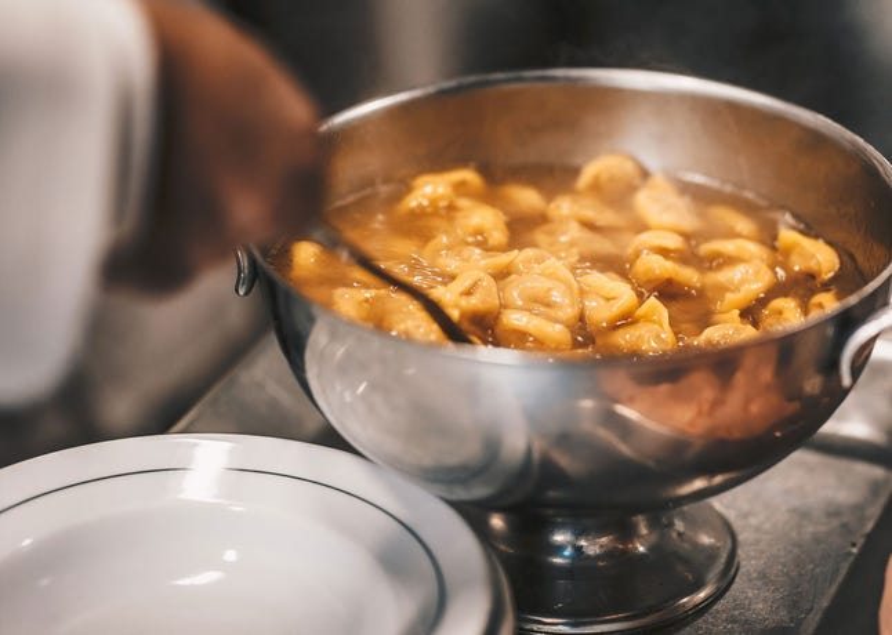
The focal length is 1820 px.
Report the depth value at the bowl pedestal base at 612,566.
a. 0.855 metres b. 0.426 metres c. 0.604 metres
a. 0.855 metres
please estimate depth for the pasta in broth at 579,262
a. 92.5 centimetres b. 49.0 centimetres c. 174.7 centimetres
a. 92.5 centimetres
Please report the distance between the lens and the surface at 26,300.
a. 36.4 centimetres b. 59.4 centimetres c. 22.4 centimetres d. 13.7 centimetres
b. 59.4 centimetres
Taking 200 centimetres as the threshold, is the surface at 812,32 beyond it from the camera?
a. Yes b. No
b. No
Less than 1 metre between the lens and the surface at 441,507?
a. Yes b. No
a. Yes
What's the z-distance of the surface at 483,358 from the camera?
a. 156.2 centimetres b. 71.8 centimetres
b. 71.8 centimetres
